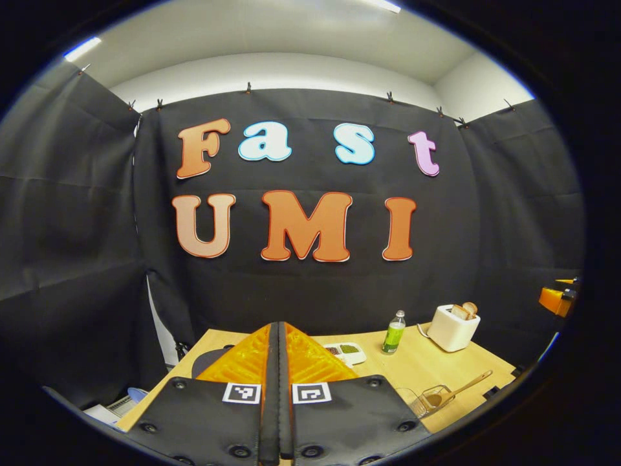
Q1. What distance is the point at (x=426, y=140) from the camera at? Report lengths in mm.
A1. 826 mm

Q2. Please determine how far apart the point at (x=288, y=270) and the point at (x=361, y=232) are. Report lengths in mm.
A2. 339 mm

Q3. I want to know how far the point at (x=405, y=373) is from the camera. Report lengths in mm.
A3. 469 mm

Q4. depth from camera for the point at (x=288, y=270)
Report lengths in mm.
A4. 806 mm

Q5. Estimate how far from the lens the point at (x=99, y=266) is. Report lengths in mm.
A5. 476 mm

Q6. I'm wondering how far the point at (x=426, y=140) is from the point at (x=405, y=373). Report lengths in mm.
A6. 1108 mm

